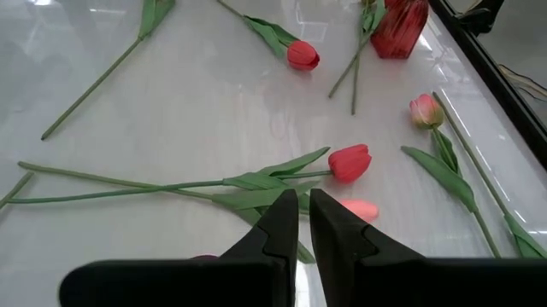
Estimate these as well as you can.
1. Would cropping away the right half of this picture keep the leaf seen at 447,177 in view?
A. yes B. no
B.
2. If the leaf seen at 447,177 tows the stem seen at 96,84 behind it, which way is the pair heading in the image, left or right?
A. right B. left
A.
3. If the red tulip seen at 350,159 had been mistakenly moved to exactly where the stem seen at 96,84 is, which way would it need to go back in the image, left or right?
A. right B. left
A.
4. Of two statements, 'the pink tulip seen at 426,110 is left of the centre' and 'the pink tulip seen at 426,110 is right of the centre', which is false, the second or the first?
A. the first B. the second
A.
